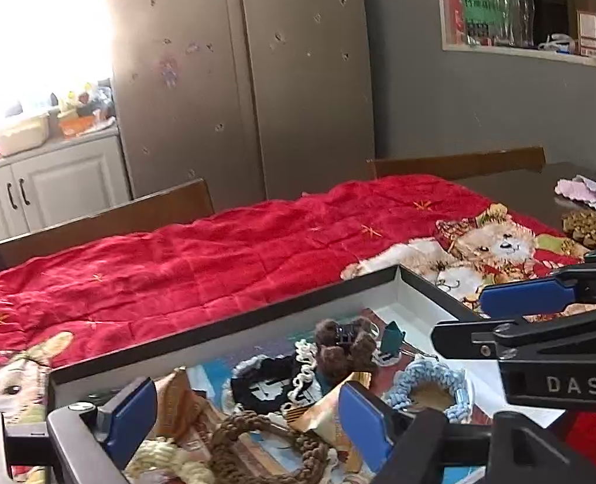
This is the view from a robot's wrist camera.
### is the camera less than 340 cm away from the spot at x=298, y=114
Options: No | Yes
Yes

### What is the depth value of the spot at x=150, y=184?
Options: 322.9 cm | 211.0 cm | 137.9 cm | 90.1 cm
137.9 cm

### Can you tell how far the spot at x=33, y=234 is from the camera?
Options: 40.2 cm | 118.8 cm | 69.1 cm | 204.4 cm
69.1 cm

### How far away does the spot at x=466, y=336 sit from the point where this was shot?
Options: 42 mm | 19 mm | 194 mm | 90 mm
194 mm

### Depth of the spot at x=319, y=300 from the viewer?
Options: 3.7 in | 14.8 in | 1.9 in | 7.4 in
14.8 in

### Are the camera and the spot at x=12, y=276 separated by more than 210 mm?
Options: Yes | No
Yes

